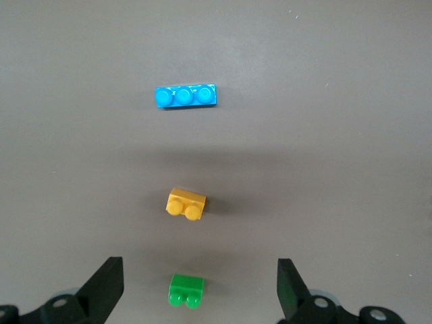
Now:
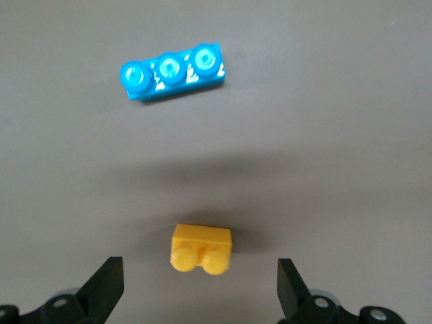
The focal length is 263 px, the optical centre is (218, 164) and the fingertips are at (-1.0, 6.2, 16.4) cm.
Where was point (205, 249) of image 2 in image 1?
[188, 204]
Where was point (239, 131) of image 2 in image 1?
[222, 135]
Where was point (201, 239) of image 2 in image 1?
[187, 198]
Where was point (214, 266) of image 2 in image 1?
[192, 214]
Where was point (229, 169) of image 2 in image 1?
[212, 157]
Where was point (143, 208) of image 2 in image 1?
[153, 174]
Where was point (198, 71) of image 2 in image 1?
[200, 99]
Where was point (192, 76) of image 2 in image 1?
[196, 101]
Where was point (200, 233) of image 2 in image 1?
[187, 195]
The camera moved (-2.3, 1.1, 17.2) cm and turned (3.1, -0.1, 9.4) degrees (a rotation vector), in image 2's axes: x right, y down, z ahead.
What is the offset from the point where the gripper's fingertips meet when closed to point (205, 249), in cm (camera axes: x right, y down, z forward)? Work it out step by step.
In image 1: (188, 204)
Lens distortion: small
With the camera's turn undone = (188, 204) rotated by (-3.1, 0.1, -9.4) degrees = (196, 223)
Disparity in y = 223 − 249 = -26 px
Pixels from centre = 223 − 164 = 59 px
Depth = (focal length × move down − pixels from centre × move ahead) ÷ disparity = (263 × 1.1 − 59 × 17.2) ÷ (-26) = (289.3 − 1014.8) ÷ (-26) = -725.5 ÷ (-26) = 27.9 cm
Right of the camera = (x − centre x) × depth ÷ focal length = (205 − 218) × 27.9 ÷ 263 = -1.4 cm
Down from the camera = (y − centre y) × depth ÷ focal length = (249 − 164) × 27.9 ÷ 263 = 9.0 cm
From the fingertips = (right, down, depth) − fingertips = (-1.4, 9.0, 27.9) − (-1.0, 6.2, 16.4) = (-0.4, 2.8, 11.5) cm
Between the fingers? no
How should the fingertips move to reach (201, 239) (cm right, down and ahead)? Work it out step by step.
In image 1: (187, 198)
Lens distortion: small
With the camera's turn undone = (187, 198) rotated by (-3.1, 0.1, -9.4) degrees = (194, 217)
Disparity in y = 217 − 239 = -22 px
Pixels from centre = 217 − 164 = 53 px
Depth = (focal length × move down − pixels from centre × move ahead) ÷ disparity = (263 × 1.1 − 53 × 17.2) ÷ (-22) = (289.3 − 911.6) ÷ (-22) = -622.3 ÷ (-22) = 28.3 cm
Right of the camera = (x − centre x) × depth ÷ focal length = (201 − 218) × 28.3 ÷ 263 = -1.8 cm
Down from the camera = (y − centre y) × depth ÷ focal length = (239 − 164) × 28.3 ÷ 263 = 8.1 cm
From the fingertips = (right, down, depth) − fingertips = (-1.8, 8.1, 28.3) − (-1.0, 6.2, 16.4) = (-0.8, 1.9, 11.9) cm
Between the fingers? no
